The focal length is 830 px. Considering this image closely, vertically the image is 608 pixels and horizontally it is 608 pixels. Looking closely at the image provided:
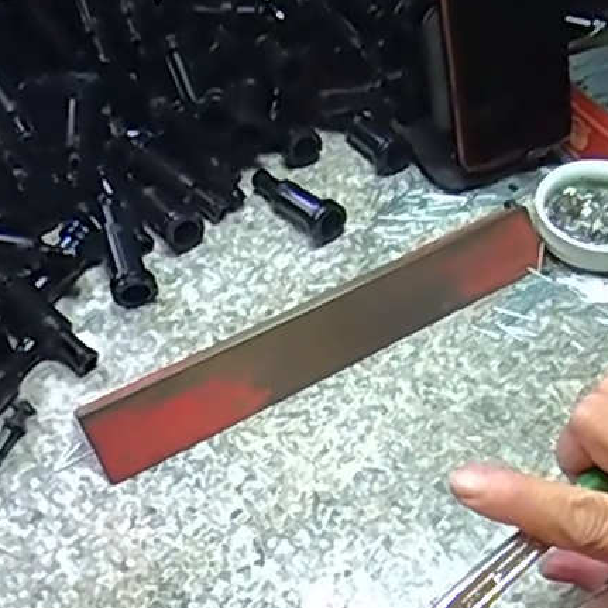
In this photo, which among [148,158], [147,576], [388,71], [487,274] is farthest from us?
[388,71]

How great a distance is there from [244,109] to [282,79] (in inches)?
1.41

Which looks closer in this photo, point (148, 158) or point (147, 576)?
point (147, 576)

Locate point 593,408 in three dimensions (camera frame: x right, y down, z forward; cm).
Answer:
(9.5, 3.4, 26.4)

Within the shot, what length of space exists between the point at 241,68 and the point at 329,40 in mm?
65

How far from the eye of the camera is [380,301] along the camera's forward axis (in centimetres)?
43.4

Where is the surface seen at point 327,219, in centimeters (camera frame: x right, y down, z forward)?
(1.4, -4.8, 48.6)

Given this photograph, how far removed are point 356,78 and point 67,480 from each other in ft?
1.06

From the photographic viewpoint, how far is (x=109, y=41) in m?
0.54

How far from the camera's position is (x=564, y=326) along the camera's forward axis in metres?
0.44

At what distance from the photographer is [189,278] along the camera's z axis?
1.583ft

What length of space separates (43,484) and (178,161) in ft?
0.68

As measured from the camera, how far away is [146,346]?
1.475 ft

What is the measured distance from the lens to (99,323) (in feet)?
1.51

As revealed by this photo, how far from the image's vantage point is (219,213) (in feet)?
1.68

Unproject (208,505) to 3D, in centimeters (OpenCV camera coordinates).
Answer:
(-4.4, 9.3, 38.1)

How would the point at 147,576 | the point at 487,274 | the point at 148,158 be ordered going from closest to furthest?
the point at 147,576, the point at 487,274, the point at 148,158

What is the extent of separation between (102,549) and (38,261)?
16.7 cm

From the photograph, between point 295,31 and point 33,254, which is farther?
point 295,31

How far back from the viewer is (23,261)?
0.46 meters

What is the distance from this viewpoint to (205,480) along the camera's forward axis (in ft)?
1.28

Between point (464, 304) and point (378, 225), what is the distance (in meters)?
0.08
